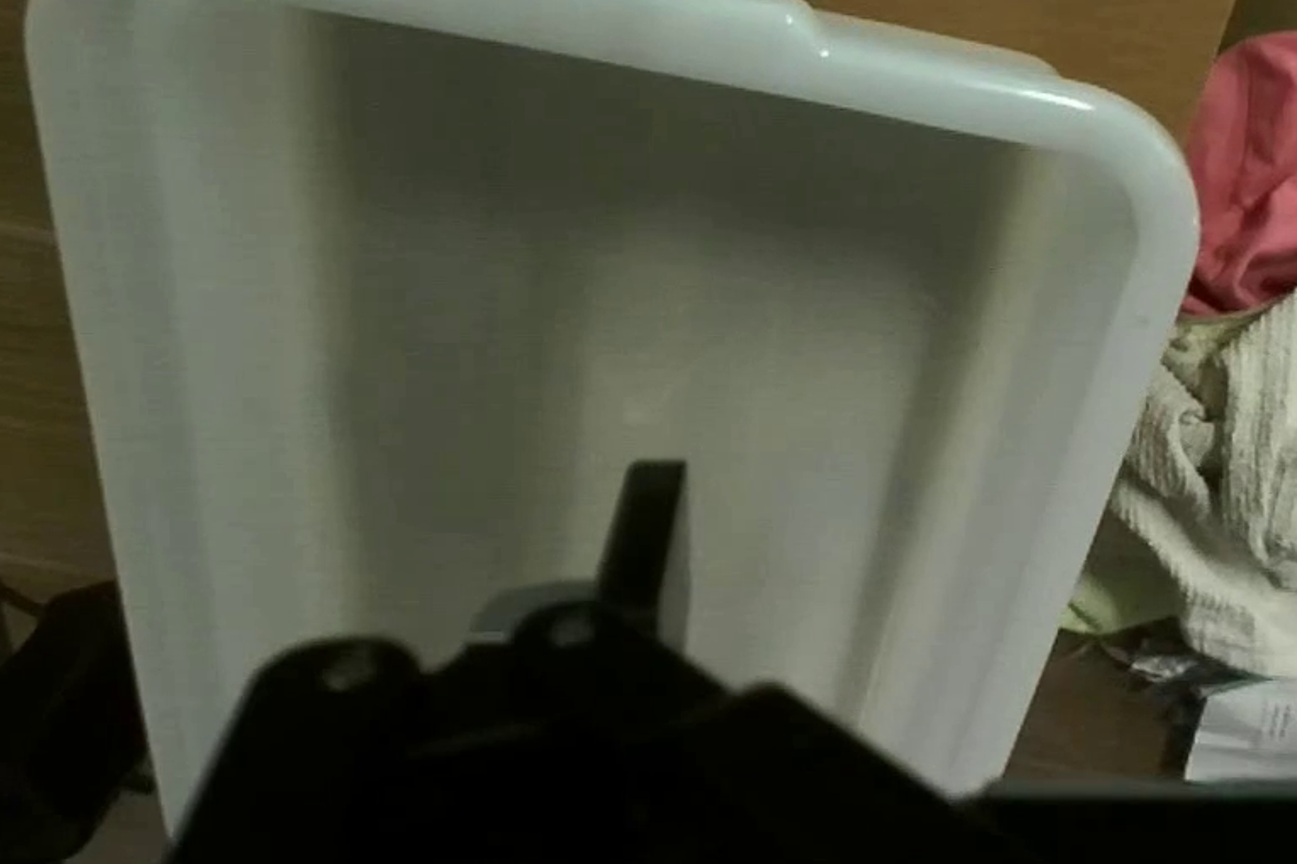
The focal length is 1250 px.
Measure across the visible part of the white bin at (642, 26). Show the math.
Real span ≈ 27.1 cm
Opposite edges: (84, 372), (1169, 326)
Apparent span = √((1169 − 84)² + (372 − 326)²) = 1086 px
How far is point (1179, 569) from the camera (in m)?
0.663
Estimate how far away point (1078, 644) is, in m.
0.821
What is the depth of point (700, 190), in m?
0.378
